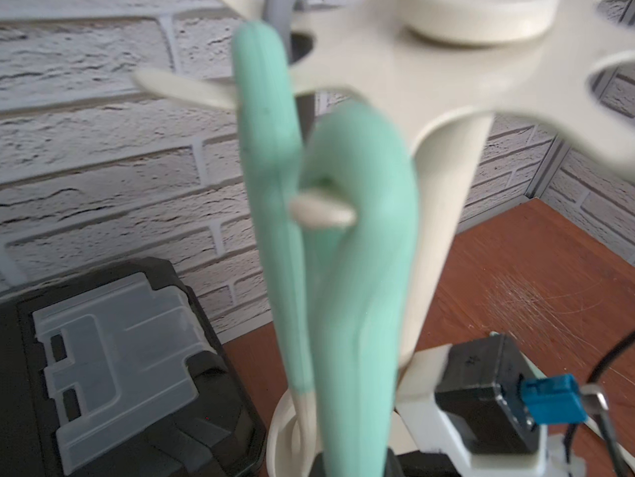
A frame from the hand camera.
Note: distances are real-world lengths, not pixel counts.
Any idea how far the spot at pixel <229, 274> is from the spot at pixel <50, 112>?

22.4 cm.

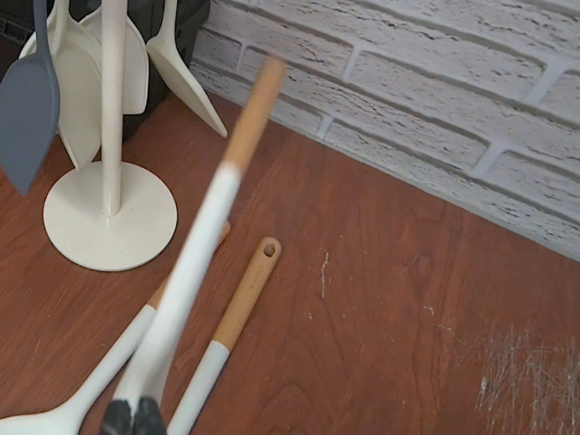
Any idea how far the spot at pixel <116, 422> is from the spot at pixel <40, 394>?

30.1 cm.

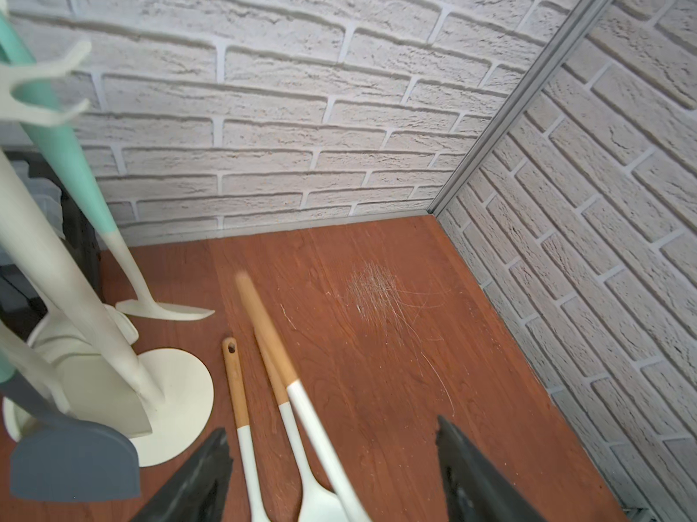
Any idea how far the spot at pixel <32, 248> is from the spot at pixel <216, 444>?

12.9 cm.

